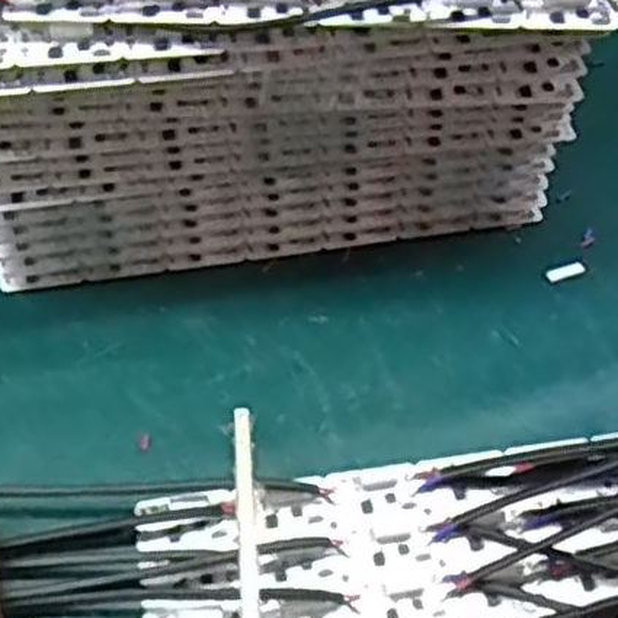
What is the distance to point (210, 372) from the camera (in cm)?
37.9

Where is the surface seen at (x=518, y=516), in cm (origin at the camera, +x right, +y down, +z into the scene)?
(7.6, 7.6, 34.8)

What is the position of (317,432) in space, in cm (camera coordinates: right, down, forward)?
(0.3, 4.8, 36.7)

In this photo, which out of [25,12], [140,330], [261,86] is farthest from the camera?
[140,330]

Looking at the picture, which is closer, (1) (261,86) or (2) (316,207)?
(1) (261,86)

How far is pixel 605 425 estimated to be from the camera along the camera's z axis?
37.4cm

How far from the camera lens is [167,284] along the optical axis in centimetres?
40.3

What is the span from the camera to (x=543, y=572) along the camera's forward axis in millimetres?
337

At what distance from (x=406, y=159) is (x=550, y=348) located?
3.91 inches

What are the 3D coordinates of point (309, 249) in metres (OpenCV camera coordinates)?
(0.000, -0.027, 0.416)

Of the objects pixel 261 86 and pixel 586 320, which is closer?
pixel 261 86

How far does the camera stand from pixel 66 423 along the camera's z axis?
1.179 feet

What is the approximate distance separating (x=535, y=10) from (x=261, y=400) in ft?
0.586

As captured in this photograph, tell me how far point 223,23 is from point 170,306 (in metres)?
0.131

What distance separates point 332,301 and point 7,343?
135 mm

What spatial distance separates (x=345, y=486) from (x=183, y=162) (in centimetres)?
13.8

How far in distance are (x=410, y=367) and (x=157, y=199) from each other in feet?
0.406

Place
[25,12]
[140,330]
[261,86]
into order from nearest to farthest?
[25,12], [261,86], [140,330]

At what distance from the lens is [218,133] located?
1.157 feet

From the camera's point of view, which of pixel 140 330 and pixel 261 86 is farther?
pixel 140 330

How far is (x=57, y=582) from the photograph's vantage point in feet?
1.068

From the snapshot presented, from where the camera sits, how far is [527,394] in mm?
380

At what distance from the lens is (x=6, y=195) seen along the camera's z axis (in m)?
0.355
